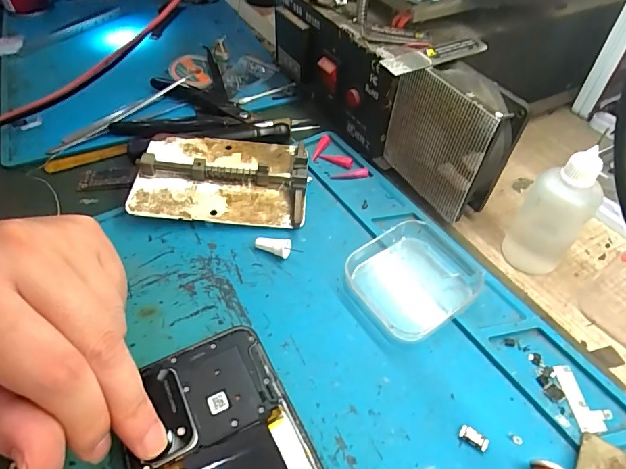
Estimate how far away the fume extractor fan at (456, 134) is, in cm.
27.4
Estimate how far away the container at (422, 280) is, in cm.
25.0
